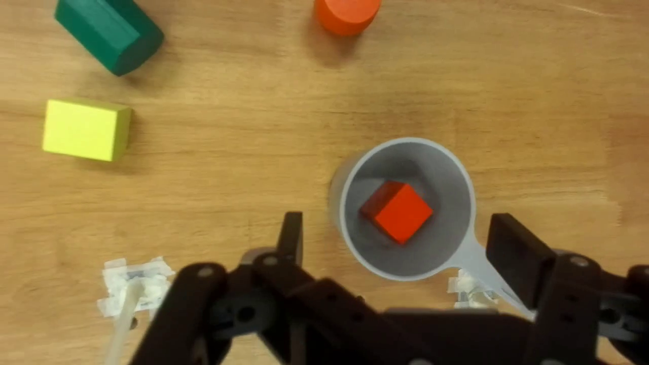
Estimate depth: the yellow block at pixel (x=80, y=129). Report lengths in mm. about 204 millimetres
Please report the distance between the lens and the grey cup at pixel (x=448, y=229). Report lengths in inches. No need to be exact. about 10 inches
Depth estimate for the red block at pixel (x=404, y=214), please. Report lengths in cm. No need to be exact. about 25 centimetres
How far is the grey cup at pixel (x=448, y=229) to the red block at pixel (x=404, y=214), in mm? about 30 millimetres
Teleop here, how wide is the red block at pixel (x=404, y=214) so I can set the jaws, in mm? about 40 millimetres
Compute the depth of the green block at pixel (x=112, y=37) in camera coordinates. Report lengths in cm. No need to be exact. about 19 centimetres
